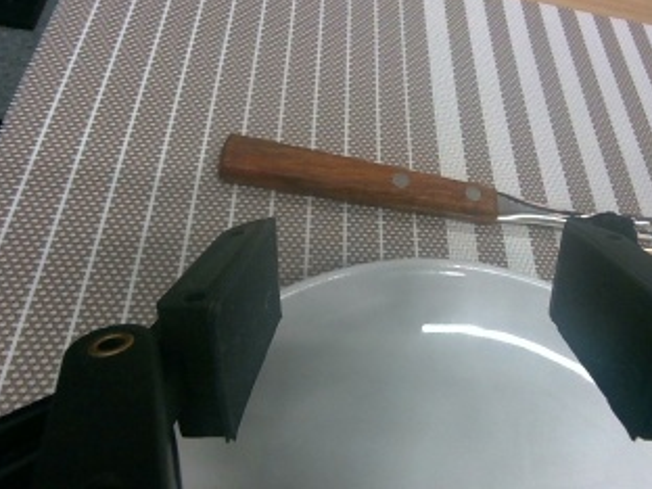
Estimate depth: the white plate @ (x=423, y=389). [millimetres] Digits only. 137
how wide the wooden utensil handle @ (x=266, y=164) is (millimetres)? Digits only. 15
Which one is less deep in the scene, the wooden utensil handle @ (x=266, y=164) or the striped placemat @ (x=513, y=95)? wooden utensil handle
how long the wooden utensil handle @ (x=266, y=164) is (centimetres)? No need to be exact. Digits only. 10
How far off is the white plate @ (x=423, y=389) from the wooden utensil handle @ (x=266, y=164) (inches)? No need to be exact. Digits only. 4
